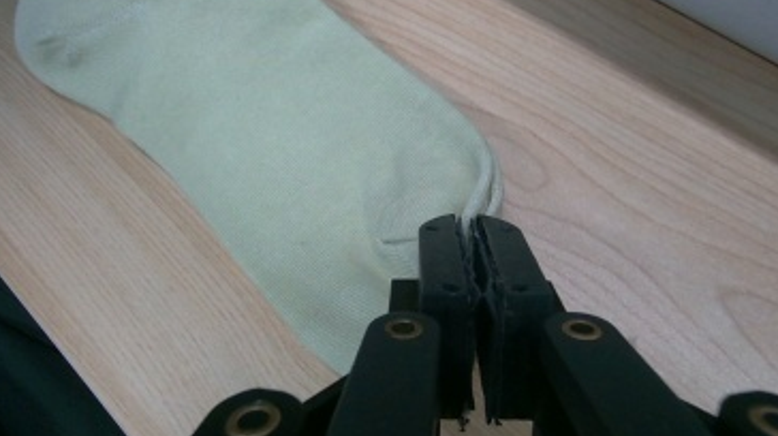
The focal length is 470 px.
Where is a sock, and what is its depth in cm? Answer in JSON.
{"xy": [319, 154], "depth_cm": 13.3}
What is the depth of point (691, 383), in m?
0.11
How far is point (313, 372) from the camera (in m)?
0.11
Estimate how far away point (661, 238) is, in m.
0.12
